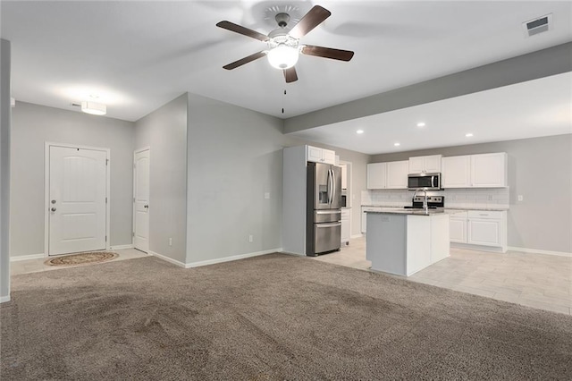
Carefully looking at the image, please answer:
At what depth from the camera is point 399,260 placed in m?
4.16

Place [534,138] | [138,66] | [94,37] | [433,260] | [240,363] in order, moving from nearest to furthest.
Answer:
1. [240,363]
2. [94,37]
3. [138,66]
4. [433,260]
5. [534,138]

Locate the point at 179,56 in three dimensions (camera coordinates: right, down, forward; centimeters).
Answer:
(-125, -156, 333)

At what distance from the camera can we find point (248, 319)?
264 centimetres

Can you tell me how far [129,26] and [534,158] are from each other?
761cm

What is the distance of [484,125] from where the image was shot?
16.8 ft

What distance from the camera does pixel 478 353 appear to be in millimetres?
2113

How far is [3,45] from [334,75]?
12.1 ft

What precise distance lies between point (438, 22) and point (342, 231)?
15.2 feet

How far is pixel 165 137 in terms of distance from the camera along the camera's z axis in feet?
16.7

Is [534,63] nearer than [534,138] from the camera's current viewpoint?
Yes

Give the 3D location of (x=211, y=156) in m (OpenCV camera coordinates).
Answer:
(-1.25, -0.58, 4.79)

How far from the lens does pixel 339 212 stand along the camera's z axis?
5949 mm

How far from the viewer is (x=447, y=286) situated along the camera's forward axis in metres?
3.70

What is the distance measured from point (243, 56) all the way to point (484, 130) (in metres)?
4.82

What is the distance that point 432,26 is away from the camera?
2.69 meters

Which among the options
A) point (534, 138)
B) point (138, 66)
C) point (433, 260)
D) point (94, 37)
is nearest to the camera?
point (94, 37)

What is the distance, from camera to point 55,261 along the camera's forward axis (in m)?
4.87

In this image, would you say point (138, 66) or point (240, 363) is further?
point (138, 66)

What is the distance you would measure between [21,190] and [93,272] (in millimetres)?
2254

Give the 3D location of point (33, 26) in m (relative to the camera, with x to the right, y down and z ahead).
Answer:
(-2.43, -1.58, 2.74)

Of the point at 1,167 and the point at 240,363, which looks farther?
the point at 1,167

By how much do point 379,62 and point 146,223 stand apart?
5036mm
